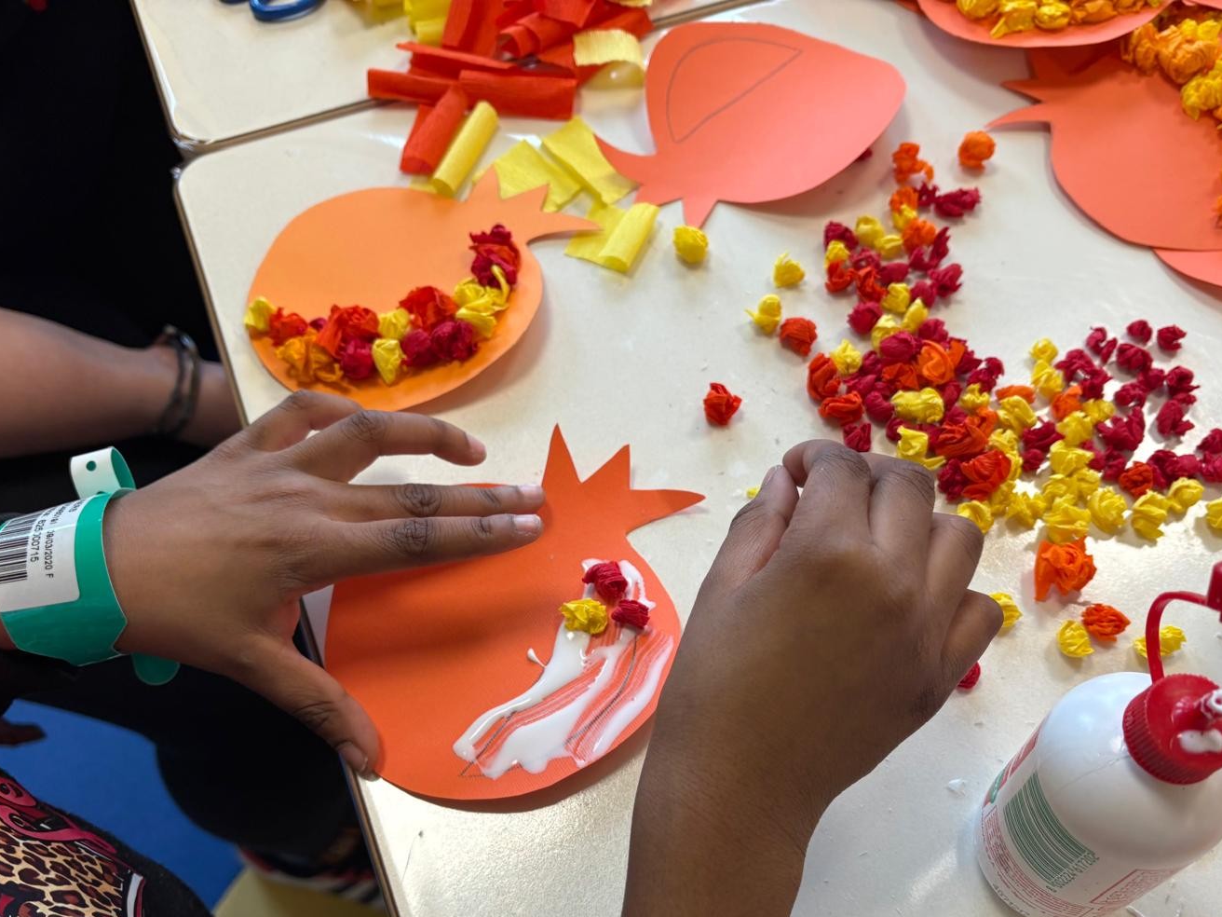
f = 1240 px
how far is the red glue bottle cap at (x=1188, y=701) from the white glue bottle at (x=1118, y=783) in real life
[mm] A rough figure will do. Number only.
=> 32
Which is farther away in this picture, the white glue bottle at (x=1118, y=783) or the green hospital wristband at (x=67, y=576)?
=> green hospital wristband
The red glue bottle cap at (x=1188, y=701) is how far from the camera? [mm] A rough figure will do. Number only.
=> 316
